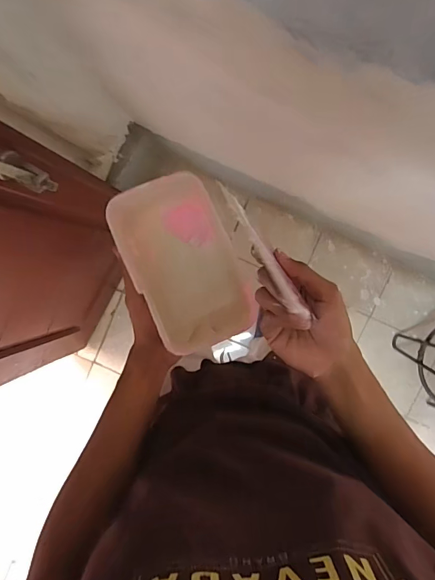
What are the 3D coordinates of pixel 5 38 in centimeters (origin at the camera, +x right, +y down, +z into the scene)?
(-34.4, -41.2, 73.5)

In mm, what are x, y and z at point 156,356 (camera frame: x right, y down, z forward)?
(-70, 80, 487)

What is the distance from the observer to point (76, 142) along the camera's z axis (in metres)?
1.03

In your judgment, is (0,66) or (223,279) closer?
(223,279)

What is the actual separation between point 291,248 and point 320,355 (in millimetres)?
1099

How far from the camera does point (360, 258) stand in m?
1.44

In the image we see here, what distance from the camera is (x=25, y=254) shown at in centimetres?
96.4

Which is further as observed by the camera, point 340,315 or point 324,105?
point 324,105

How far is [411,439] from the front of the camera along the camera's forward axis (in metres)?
0.40

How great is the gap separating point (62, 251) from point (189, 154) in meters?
0.51

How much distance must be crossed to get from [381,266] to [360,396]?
1.15 m

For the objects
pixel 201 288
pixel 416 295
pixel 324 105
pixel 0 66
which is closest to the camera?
pixel 201 288

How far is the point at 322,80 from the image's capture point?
53.3 centimetres

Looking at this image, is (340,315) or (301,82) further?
(301,82)

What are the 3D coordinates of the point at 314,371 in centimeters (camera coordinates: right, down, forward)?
(9.7, 8.2, 39.3)

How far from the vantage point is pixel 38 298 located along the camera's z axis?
3.452 feet

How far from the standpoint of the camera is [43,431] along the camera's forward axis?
175.4 cm

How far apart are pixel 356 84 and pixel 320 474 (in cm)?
45.2

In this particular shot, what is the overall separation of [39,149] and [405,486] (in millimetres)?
726

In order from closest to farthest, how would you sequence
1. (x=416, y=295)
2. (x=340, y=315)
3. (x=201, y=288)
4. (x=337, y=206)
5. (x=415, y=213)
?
(x=340, y=315) < (x=201, y=288) < (x=415, y=213) < (x=337, y=206) < (x=416, y=295)

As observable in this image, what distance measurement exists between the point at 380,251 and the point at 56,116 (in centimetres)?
108.7

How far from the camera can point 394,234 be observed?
1.27 m

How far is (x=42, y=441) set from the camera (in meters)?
1.75
